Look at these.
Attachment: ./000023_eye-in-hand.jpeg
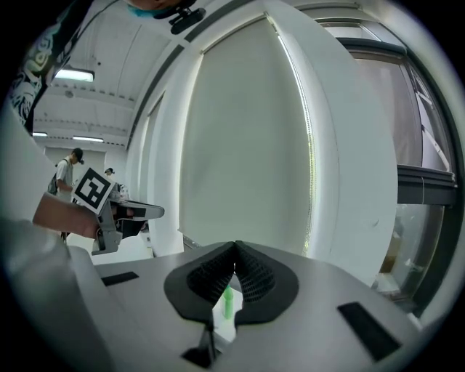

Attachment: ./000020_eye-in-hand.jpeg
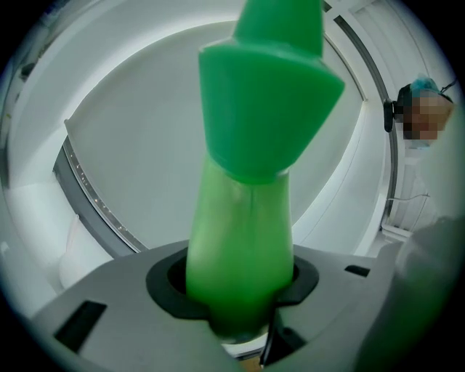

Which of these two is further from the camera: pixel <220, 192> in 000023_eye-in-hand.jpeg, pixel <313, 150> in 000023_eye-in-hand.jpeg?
pixel <220, 192> in 000023_eye-in-hand.jpeg
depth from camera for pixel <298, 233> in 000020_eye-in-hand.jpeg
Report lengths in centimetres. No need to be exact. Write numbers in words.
thirty-three centimetres
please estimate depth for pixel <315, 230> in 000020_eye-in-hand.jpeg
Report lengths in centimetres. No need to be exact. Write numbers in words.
thirty centimetres
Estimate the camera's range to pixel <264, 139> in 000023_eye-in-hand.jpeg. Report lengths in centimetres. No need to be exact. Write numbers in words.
thirty-nine centimetres
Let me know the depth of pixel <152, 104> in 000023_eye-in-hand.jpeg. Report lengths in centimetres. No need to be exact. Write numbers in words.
one hundred fifty-eight centimetres
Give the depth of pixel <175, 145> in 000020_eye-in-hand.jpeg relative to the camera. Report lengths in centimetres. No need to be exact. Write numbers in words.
twenty-three centimetres
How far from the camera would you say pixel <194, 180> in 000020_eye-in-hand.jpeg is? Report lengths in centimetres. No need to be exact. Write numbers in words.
twenty-six centimetres
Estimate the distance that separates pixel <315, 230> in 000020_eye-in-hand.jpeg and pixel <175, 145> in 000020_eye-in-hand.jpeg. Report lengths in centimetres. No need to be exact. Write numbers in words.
forty-seven centimetres
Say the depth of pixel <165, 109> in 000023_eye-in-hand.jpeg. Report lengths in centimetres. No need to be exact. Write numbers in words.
sixty-five centimetres
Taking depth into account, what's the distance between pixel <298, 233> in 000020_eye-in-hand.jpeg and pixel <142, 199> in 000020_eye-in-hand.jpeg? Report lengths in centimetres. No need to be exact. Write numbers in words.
forty-eight centimetres
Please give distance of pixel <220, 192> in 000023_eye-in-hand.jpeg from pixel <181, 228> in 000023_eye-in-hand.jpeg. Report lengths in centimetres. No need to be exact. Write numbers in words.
forty-nine centimetres
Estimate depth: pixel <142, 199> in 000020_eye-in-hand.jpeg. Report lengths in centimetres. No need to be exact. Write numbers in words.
twenty-three centimetres
